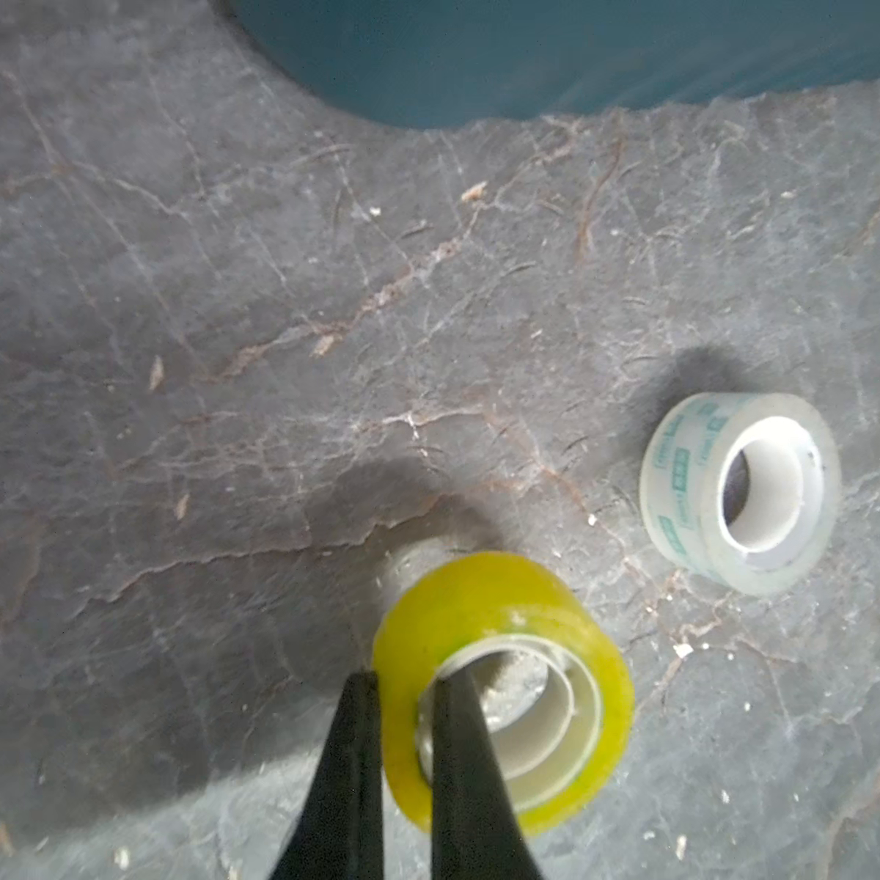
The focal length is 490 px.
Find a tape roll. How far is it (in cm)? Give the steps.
Pixel: (754, 551)
Endpoints: (639, 492), (840, 495)
Span in pixels = √((840 − 639)² + (495 − 492)²) = 201 px
True span ≈ 5.0 cm
Depth = focal length × true span / span in pixels = 490 × 5.0 / 201 = 12.2 cm
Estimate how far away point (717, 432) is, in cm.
11.9
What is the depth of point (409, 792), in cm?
8.9
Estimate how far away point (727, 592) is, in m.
0.14
